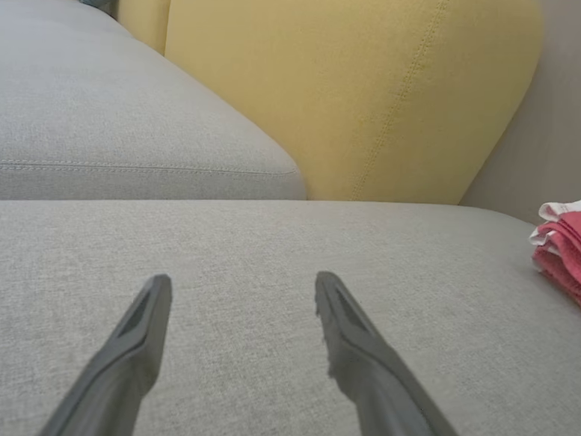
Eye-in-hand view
When the surface at (552, 38) and the surface at (382, 30) are compared by distance to the camera, the closer is the surface at (382, 30).
Straight-line distance, the yellow back cushion at (345, 79) to the surface at (552, 38): 372 millimeters.
Judging by eye, the yellow back cushion at (345, 79) is 612 millimeters from the camera.
Looking at the surface at (535, 242) and the surface at (21, 68), the camera sits closer to the surface at (535, 242).
The depth of the surface at (499, 407) is 193 millimeters.
The surface at (3, 320) appears at a camera distance of 142 millimeters.
The range from the camera to the surface at (262, 392) is 153 millimeters.
distance from the surface at (535, 242) to the surface at (21, 68) is roughly 747 millimeters
